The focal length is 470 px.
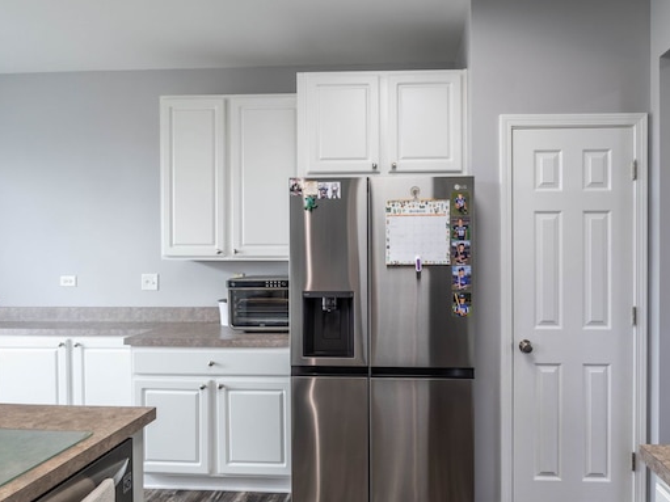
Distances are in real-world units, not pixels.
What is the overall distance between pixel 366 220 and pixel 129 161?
80.4 inches

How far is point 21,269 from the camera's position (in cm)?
347

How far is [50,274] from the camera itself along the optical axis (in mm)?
3445

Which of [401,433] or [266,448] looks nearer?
[401,433]

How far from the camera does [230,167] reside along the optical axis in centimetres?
294

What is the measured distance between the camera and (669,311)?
211 centimetres

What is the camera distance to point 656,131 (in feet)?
7.01

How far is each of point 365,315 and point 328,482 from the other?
82 centimetres

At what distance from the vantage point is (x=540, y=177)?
226cm

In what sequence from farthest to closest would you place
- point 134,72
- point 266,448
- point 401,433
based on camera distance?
point 134,72 → point 266,448 → point 401,433

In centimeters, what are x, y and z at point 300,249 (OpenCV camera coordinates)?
(-16, -1, 225)

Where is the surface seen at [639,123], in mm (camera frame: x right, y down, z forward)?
(1475, -617, 2188)

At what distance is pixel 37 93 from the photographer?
3.46 metres

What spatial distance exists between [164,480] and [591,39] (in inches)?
131

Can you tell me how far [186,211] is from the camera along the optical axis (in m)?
2.97

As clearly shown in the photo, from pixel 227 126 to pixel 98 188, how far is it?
3.79 ft

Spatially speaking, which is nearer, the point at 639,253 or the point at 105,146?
the point at 639,253

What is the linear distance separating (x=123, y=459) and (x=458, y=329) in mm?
1453

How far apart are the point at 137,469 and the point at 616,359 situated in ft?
6.99

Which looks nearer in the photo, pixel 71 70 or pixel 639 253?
pixel 639 253

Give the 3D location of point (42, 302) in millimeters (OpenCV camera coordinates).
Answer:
(-2074, 366, 3445)

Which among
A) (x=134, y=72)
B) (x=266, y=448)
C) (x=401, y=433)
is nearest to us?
(x=401, y=433)

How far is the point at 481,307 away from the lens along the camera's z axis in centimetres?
229
